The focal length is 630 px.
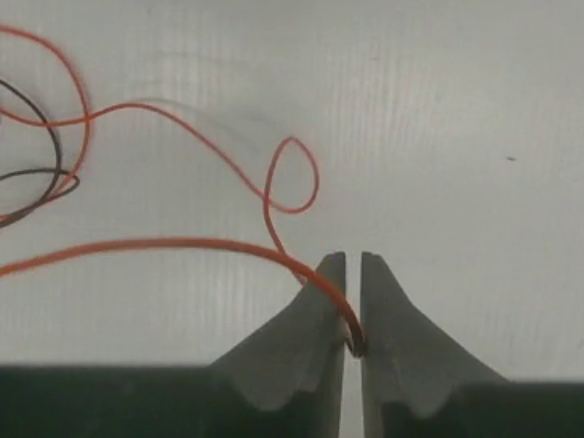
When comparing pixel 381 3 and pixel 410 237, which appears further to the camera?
pixel 410 237

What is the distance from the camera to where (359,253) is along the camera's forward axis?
0.305 metres

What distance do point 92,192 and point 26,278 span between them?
0.051 metres

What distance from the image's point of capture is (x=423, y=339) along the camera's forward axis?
9.0 cm

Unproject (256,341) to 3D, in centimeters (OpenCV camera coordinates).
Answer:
(-0.5, 1.8, 9.4)

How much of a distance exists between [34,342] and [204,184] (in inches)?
4.36

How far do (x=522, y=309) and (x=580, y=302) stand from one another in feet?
0.105

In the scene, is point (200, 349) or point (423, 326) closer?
point (423, 326)

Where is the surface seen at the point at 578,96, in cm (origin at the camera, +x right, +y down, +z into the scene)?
(14.0, -6.0, 29.0)

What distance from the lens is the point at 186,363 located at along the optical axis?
0.315 meters

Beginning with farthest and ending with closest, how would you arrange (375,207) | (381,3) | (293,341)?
(375,207), (381,3), (293,341)

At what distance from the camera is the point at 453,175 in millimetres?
297

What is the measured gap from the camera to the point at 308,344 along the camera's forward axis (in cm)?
9.0

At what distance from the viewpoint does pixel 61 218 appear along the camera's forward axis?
29.5cm

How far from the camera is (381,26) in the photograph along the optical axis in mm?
279

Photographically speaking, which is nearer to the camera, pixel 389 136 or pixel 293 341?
pixel 293 341

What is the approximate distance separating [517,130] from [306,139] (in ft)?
0.337

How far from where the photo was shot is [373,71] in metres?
0.284

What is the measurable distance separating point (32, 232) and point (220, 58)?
117mm

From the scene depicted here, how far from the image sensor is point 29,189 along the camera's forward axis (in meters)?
0.291

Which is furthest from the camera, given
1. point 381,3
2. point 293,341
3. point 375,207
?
point 375,207

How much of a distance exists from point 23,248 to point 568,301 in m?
0.269

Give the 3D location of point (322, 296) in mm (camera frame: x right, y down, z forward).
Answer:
(6, 14, 112)
